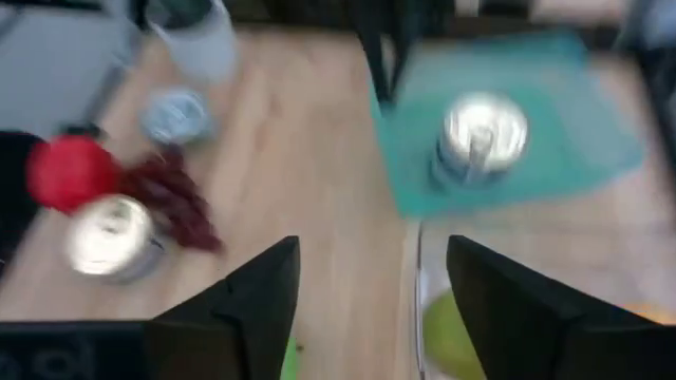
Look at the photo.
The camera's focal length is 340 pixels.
Q1. If this photo were cropped to just its left half, would most of the green pear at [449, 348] survive the crop?
A1. no

Q2. Would moving the gripper right in the camera's view bring it closer to the green pear?
A2. yes

